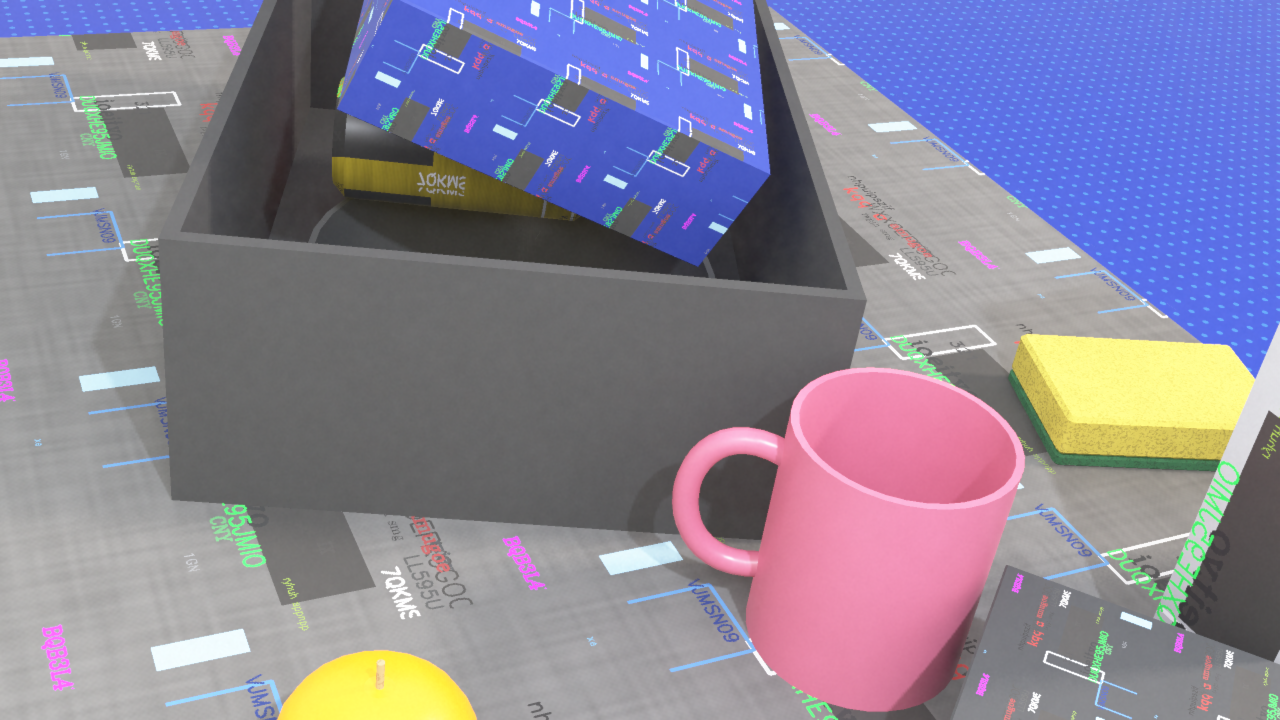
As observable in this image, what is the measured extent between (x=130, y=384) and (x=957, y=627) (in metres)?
0.369

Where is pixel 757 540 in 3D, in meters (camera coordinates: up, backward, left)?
(-0.075, -0.631, -0.049)

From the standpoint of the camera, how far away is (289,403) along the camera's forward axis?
581mm

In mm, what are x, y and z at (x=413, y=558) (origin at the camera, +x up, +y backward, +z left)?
(-78, -594, 89)

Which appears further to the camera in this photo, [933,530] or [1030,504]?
[1030,504]

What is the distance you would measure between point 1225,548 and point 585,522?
0.246 m

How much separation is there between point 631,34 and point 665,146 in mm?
58

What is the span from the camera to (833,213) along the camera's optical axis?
0.625m

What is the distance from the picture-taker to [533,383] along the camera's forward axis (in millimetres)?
581

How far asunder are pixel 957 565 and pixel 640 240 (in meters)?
0.204

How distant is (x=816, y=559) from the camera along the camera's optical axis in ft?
1.744

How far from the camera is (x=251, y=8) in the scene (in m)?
3.245

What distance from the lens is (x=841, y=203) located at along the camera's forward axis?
90.6cm

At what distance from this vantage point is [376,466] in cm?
60.0

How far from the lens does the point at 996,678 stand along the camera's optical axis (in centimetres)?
49.5

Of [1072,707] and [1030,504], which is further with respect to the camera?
[1030,504]

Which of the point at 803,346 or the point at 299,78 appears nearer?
the point at 803,346
